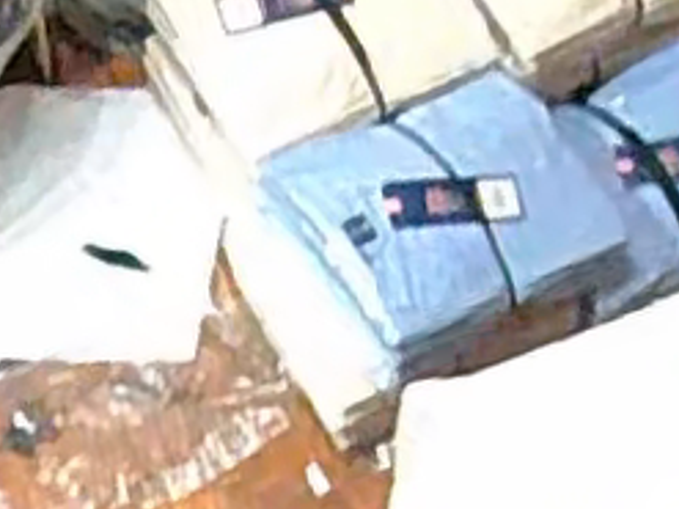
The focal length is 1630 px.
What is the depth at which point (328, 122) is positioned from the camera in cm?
143.8

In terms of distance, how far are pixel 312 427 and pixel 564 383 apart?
1.210ft

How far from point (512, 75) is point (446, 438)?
1.415 feet

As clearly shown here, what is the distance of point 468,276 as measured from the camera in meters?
1.336

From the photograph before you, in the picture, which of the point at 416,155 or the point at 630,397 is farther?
the point at 416,155

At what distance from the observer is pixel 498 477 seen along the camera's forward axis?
3.646 feet

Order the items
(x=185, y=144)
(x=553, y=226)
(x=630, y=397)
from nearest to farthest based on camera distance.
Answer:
(x=630, y=397) < (x=553, y=226) < (x=185, y=144)

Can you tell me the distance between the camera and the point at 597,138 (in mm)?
1495

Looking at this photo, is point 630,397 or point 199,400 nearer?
point 630,397

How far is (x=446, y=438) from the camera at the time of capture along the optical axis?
1107 mm

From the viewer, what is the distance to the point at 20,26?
132.3cm

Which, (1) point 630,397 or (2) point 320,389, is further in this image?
(2) point 320,389

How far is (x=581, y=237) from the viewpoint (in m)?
1.349

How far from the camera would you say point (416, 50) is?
1449mm

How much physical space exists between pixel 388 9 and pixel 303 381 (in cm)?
33.8

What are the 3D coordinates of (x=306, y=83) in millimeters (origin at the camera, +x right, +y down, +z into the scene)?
(-29, -150, 1439)

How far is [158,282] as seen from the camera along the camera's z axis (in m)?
1.480

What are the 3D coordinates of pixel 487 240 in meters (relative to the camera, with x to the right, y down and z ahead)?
(0.121, -0.011, 1.337)

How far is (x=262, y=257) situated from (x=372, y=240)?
0.168 m

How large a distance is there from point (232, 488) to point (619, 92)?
50.9 centimetres

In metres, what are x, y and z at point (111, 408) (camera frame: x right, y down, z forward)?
(-0.200, 0.135, 1.433)

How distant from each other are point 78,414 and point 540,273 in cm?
42.0

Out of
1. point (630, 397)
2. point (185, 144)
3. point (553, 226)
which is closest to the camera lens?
point (630, 397)
